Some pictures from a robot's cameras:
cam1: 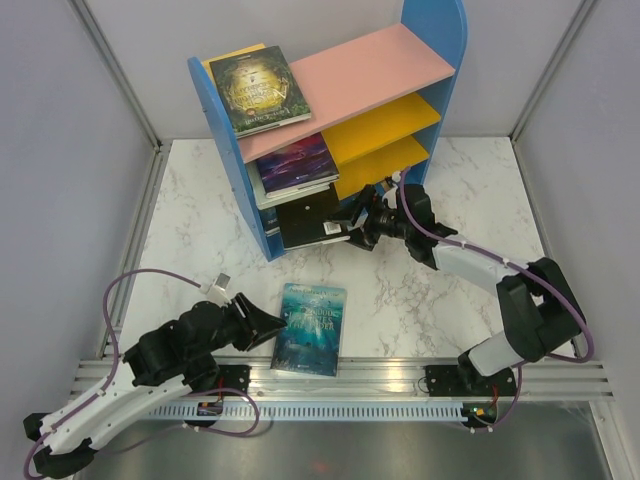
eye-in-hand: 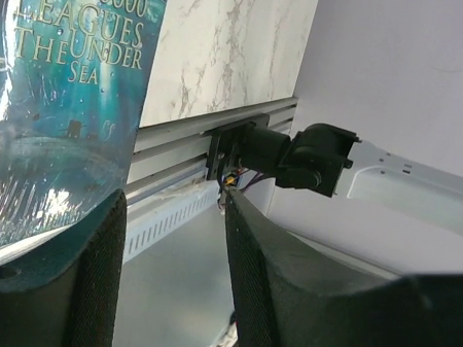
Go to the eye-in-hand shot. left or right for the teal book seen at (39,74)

left

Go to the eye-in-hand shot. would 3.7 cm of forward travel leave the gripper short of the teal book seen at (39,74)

yes

